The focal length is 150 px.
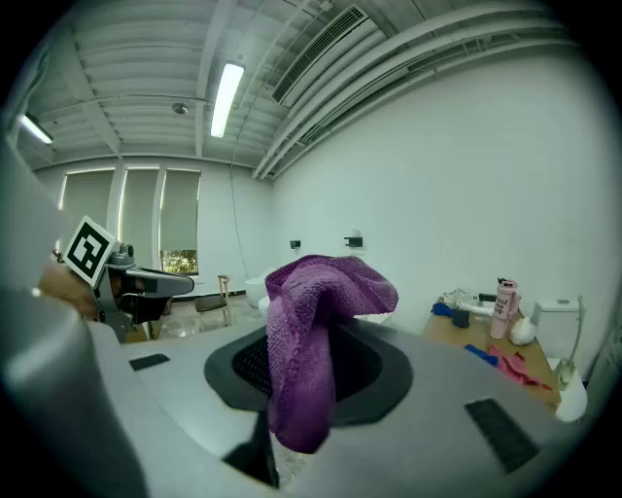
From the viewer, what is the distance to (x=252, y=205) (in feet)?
9.73

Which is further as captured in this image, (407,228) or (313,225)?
(313,225)

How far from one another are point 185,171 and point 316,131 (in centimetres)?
260.2

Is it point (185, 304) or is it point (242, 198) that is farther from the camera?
point (242, 198)

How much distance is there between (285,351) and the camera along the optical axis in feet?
0.21

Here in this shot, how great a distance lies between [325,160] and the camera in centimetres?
177.7

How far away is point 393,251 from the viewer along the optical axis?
3.797ft

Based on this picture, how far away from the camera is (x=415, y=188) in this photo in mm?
971

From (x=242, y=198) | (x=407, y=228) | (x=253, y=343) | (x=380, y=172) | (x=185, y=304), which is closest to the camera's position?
(x=253, y=343)

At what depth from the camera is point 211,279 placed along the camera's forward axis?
8.230ft

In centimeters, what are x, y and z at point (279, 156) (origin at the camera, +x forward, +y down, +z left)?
(220.0, -150.5, 55.9)

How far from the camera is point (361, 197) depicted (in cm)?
139.3

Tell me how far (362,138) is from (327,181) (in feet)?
2.14

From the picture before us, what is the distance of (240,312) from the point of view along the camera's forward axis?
6.604 feet

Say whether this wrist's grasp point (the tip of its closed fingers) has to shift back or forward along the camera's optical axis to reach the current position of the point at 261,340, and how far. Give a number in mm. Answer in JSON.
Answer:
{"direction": "back", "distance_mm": 38}

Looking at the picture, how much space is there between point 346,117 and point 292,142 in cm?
83.6

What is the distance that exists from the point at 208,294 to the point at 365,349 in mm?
3287

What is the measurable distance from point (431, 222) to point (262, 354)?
1.24 meters

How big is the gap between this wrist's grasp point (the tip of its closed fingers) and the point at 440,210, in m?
1.21

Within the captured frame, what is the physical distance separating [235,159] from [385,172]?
2.83m

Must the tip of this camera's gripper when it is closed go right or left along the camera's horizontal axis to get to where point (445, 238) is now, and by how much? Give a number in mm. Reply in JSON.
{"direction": "right", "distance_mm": 934}

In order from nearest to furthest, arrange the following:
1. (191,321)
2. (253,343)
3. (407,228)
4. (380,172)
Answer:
(253,343), (407,228), (380,172), (191,321)

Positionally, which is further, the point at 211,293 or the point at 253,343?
the point at 211,293

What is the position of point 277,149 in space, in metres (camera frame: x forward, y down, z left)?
(2.199, -1.646, 0.601)

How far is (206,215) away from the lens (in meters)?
2.46

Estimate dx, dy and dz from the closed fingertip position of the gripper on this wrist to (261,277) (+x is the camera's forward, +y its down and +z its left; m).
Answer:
(2.376, 0.496, 0.890)

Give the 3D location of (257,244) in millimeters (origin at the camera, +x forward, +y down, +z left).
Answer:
(3038, -39, 1197)
